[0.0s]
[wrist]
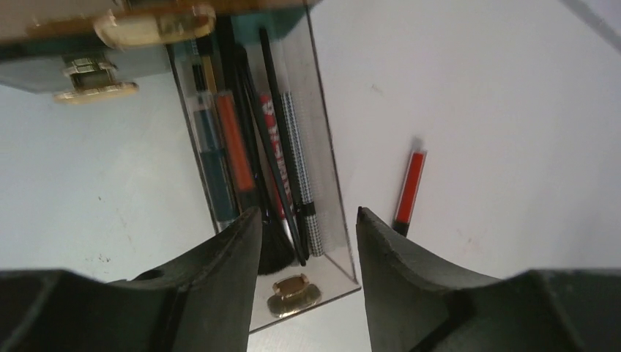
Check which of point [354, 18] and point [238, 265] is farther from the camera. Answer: point [354, 18]
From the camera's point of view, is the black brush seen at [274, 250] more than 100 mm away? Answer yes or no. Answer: Yes.
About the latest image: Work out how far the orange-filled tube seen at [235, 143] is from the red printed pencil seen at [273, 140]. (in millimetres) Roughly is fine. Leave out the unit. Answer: 30
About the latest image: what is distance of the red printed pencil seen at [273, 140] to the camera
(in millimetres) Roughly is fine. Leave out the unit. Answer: 224
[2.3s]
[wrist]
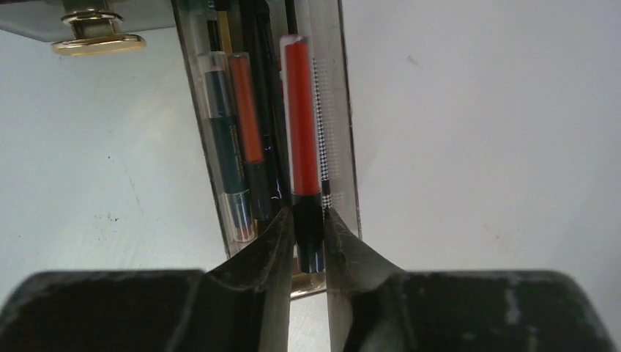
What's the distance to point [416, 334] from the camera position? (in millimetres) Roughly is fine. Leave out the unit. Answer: 33
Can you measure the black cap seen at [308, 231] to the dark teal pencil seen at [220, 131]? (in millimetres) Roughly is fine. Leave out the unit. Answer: 92
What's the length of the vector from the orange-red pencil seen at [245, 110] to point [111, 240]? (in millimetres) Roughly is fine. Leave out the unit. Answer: 131
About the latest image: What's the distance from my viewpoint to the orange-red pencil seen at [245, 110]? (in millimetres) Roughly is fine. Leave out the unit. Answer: 189
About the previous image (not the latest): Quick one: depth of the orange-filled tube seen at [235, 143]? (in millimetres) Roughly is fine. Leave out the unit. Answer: 206
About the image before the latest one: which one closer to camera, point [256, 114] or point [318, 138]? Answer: point [256, 114]
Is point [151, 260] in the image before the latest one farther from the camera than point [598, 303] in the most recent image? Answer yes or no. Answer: No.
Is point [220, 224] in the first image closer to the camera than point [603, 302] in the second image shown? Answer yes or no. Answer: Yes.
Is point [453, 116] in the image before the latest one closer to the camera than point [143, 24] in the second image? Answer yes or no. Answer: No.
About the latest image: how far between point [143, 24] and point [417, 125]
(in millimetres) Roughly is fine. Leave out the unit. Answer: 199
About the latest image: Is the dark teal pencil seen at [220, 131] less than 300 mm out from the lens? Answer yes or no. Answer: Yes.
